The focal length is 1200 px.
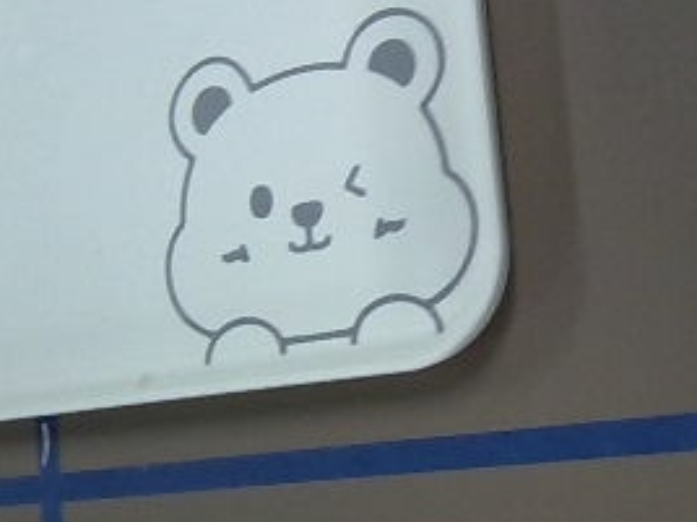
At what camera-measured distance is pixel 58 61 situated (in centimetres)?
45.0

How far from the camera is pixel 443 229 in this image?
0.35 m

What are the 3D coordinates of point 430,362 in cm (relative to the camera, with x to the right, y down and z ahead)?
(2.4, 2.9, 34.6)

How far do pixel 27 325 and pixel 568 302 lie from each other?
0.686ft

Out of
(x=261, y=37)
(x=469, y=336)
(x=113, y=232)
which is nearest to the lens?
(x=469, y=336)

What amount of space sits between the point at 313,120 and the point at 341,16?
3.4cm

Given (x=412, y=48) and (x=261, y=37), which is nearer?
(x=412, y=48)

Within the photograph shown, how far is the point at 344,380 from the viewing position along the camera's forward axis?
0.37 m

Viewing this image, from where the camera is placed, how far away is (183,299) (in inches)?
16.01

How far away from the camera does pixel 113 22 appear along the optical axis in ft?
1.43

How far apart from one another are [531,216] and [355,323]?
0.07 meters

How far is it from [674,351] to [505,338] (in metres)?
0.05

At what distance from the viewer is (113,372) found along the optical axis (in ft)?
1.38

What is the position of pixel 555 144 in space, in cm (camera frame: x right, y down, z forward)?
(5.9, -3.3, 33.8)

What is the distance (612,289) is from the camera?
32.4 centimetres

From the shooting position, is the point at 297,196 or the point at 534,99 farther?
the point at 297,196

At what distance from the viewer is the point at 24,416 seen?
444 millimetres

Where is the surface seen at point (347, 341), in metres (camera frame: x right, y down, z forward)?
(0.000, 0.025, 0.369)

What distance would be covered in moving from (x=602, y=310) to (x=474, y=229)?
46 mm

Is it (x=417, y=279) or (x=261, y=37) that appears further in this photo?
(x=261, y=37)

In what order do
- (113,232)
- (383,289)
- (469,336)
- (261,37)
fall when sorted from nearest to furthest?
(469,336) → (383,289) → (261,37) → (113,232)

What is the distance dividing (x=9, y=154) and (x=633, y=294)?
0.814ft

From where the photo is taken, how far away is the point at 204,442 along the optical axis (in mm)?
399
